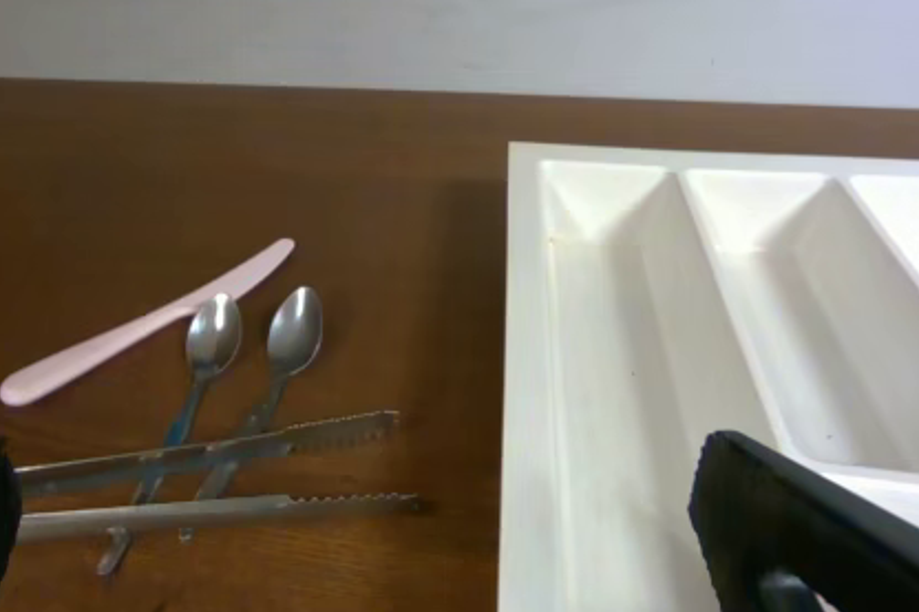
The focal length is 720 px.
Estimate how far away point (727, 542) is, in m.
0.09
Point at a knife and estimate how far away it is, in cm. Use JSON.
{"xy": [36, 381], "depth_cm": 34.5}
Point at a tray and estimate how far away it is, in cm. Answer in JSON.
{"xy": [807, 303], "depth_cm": 37.5}
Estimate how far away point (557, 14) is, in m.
0.56
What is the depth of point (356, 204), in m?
0.47
